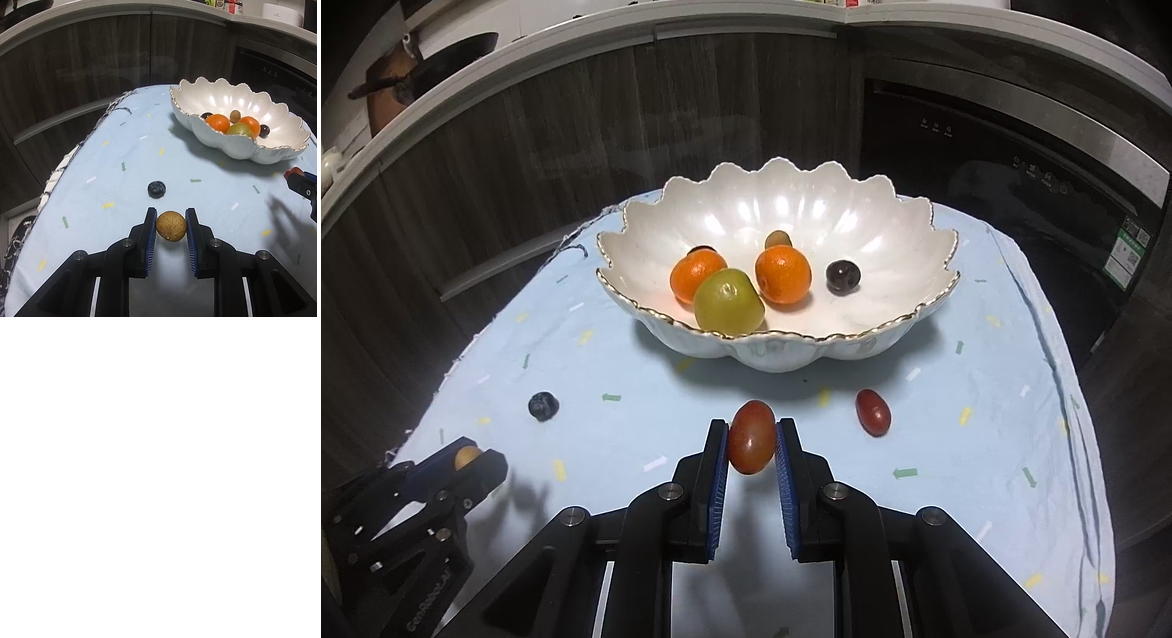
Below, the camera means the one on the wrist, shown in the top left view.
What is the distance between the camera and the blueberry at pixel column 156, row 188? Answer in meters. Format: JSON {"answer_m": 0.187}
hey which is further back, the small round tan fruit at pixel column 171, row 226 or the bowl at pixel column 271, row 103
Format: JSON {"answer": "bowl"}
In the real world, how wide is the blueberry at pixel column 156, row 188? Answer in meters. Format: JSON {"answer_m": 0.021}
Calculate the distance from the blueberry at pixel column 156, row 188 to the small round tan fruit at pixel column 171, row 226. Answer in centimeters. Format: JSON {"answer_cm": 8.8}
